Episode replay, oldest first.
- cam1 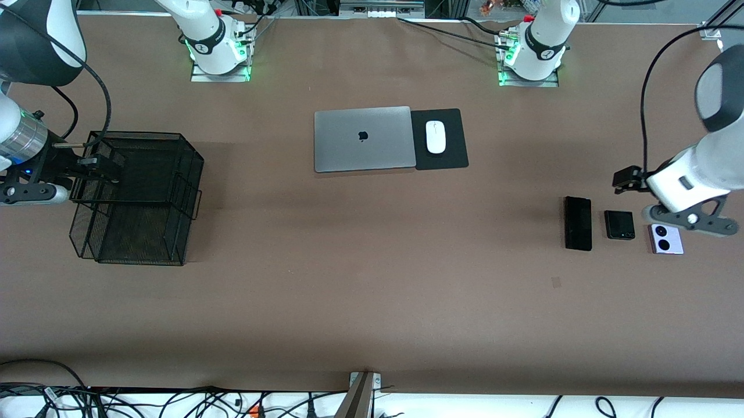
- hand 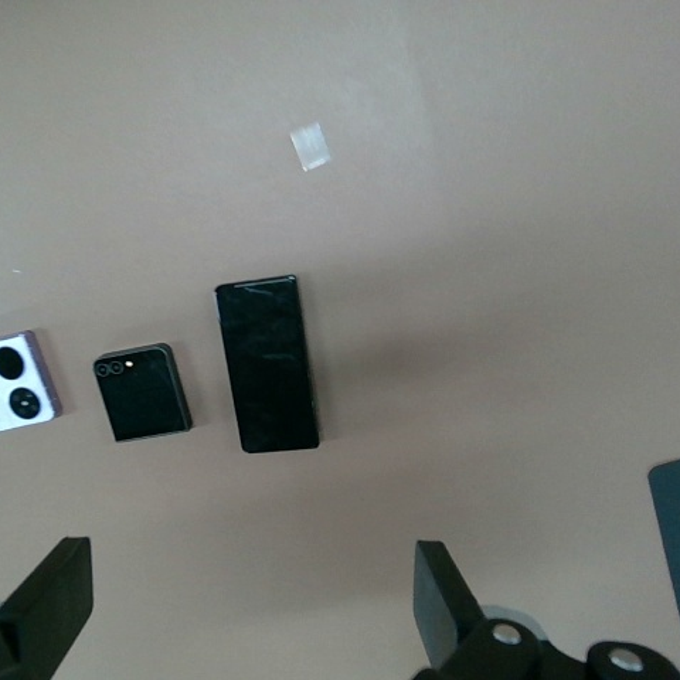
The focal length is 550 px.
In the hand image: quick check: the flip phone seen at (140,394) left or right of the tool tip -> Confirmed: left.
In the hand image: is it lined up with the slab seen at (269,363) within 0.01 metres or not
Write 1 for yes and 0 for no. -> 0
